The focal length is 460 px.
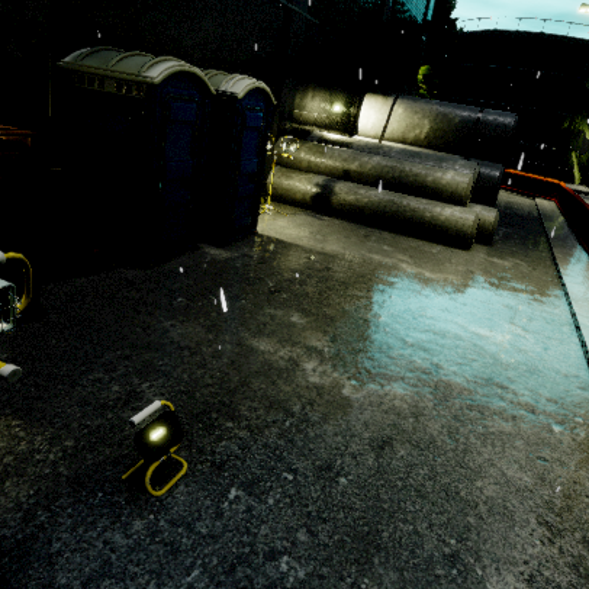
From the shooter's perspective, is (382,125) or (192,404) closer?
(192,404)

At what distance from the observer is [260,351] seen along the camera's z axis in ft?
17.5

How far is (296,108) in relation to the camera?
46.5ft

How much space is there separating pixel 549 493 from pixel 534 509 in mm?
284

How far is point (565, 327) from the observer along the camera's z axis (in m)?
7.29

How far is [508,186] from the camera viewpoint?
83.3 ft

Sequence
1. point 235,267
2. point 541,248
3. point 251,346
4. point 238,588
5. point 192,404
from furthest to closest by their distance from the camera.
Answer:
point 541,248 > point 235,267 > point 251,346 > point 192,404 > point 238,588

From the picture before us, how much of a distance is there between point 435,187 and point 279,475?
31.1ft

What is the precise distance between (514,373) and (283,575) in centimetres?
392

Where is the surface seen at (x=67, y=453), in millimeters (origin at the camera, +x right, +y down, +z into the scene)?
(-1629, 1135, 3669)

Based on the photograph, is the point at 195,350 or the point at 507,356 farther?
the point at 507,356

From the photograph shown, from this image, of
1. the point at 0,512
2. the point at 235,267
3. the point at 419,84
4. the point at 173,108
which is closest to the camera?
the point at 0,512

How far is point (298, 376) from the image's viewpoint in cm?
497

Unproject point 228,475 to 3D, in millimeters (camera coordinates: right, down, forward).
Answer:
(-470, 1324, 3636)

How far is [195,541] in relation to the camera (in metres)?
3.11

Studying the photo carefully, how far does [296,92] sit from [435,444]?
12.3 m

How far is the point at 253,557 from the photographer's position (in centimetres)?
305

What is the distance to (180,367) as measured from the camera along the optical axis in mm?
4860

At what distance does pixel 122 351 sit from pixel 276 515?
2.50 m

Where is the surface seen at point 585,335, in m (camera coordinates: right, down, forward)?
(4.40, 0.62, 6.68)

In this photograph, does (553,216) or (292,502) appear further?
(553,216)

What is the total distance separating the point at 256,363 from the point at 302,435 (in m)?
1.19

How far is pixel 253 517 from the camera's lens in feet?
10.9
